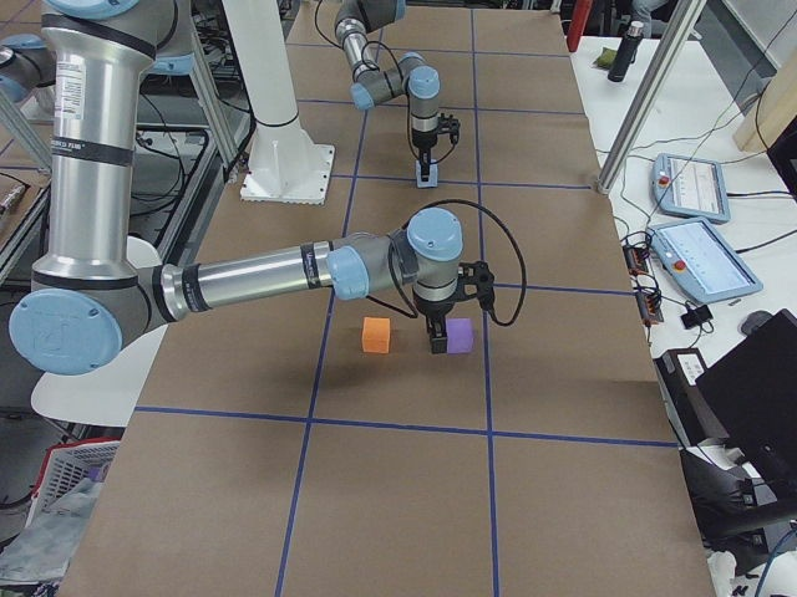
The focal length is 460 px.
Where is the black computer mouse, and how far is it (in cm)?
(752, 320), 125.7 cm
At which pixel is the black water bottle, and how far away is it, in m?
(623, 59), 1.928 m
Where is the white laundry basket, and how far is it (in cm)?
(64, 465), 161.9 cm
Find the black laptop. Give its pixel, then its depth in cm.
(752, 392), 86.7 cm
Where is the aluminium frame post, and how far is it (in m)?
(683, 23), 1.019 m
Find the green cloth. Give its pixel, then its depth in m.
(608, 55), 2.029 m
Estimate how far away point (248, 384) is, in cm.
106.1
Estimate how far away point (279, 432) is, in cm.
100.2
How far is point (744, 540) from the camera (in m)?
0.958
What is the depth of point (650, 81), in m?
1.135
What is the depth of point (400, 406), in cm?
103.5
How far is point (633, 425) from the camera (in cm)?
101.0
